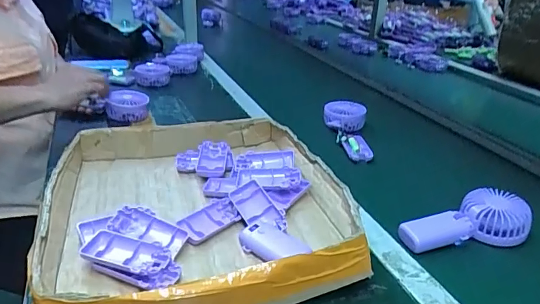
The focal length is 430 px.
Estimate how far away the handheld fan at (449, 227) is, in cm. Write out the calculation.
Edge pixels: (399, 225), (532, 215)
True size ≈ 17.9 cm
Size in pixels = √((532 − 399)² + (225 − 215)²) = 133 px
Distance = focal length × true size / size in pixels = 430 × 17.9 / 133 = 57.9 cm
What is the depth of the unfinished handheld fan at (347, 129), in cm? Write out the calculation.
Edge pixels: (352, 101), (352, 161)
True size ≈ 12.1 cm
Size in pixels = 161 − 101 = 60 px
Distance = focal length × true size / size in pixels = 430 × 12.1 / 60 = 86.7 cm
